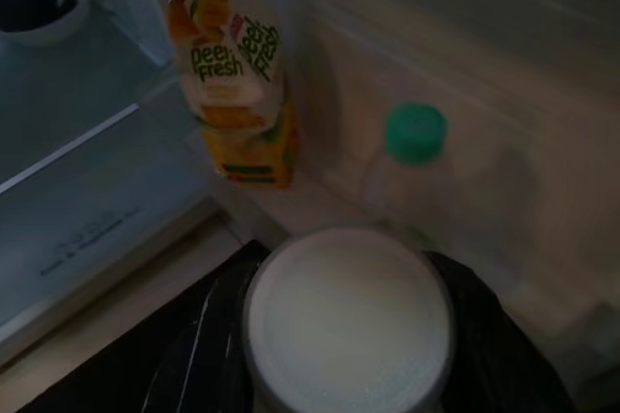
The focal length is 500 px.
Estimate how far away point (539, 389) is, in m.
0.069
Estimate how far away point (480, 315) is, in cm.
7.8
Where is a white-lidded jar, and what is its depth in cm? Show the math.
Location: (346, 342)
Edge pixels: (244, 351), (454, 351)
Size in pixels = 454 - 244 = 210 px
True size ~ 3.2 cm
Depth = focal length * true size / size in pixels = 500 * 3.2 / 210 = 7.6 cm
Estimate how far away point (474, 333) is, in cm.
7.5
